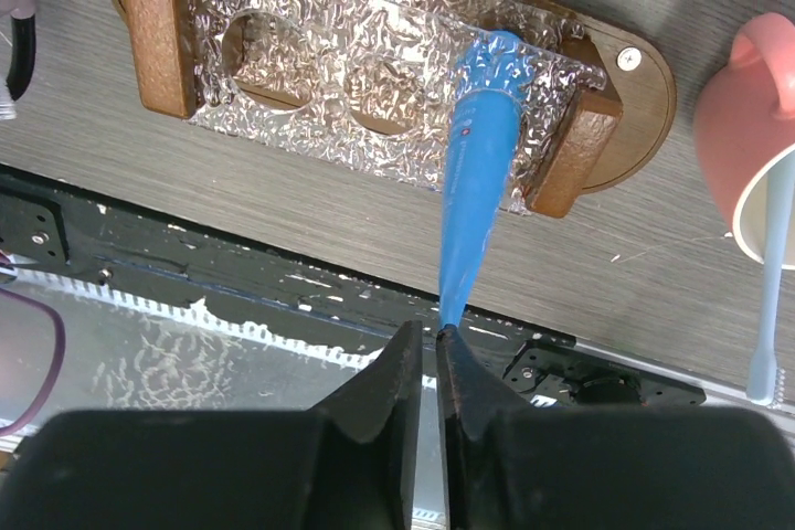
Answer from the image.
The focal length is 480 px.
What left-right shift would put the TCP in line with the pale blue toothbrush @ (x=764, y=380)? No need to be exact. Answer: right by 15 cm
